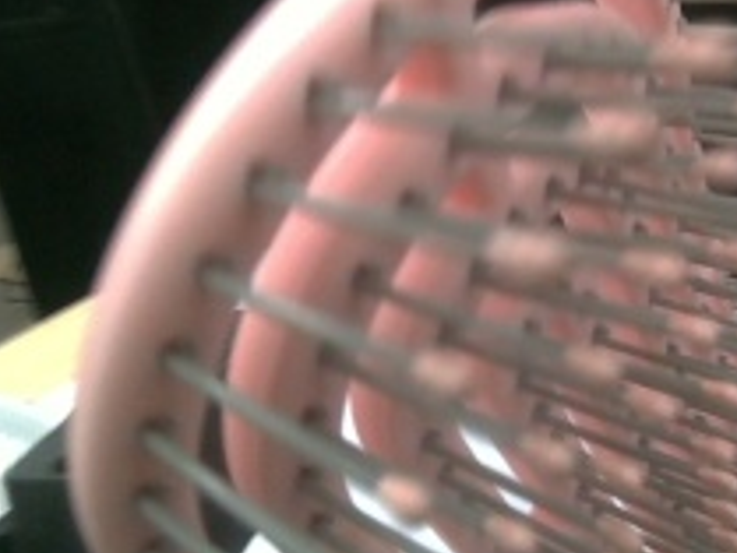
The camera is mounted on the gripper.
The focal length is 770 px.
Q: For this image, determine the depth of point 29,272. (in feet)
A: about 4.6 ft
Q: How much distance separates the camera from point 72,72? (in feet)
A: about 4.4 ft
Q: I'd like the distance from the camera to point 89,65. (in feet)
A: about 4.5 ft
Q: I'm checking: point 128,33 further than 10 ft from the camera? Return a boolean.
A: false
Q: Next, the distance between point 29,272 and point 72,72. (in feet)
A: about 1.1 ft
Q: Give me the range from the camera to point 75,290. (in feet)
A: about 4.8 ft
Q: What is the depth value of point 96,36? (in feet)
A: about 4.5 ft
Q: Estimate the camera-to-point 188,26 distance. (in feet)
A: about 4.8 ft
